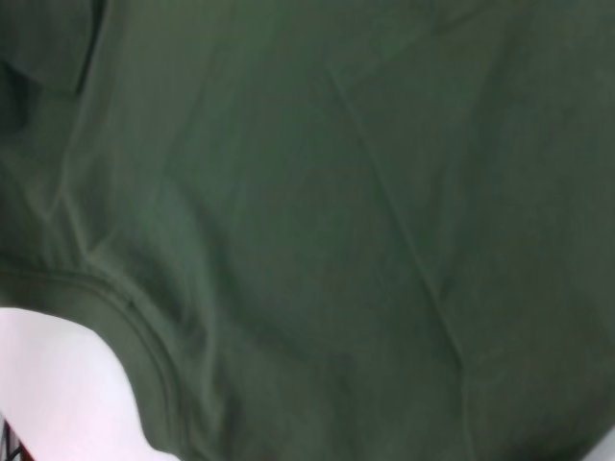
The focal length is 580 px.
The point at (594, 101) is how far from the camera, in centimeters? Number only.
19.8
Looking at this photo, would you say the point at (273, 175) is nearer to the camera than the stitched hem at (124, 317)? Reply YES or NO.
YES
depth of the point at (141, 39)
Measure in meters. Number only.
0.341
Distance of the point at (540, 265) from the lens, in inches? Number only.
7.8
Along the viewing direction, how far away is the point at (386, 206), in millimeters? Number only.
235
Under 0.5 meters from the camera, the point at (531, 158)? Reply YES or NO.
YES
